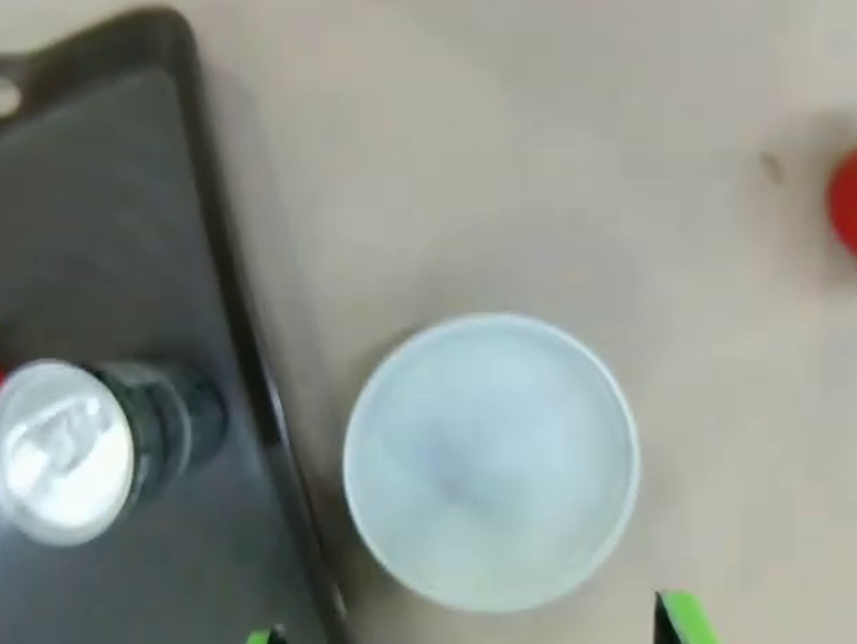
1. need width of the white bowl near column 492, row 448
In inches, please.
A gripper closing on the white bowl near column 492, row 448 needs an opening of about 4.4 in.
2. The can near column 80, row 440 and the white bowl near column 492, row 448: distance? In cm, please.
The real-world distance between the can near column 80, row 440 and the white bowl near column 492, row 448 is approximately 17.7 cm.
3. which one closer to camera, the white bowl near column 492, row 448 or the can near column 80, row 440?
In the depth comparison of the white bowl near column 492, row 448 and the can near column 80, row 440, the closer one is the can.
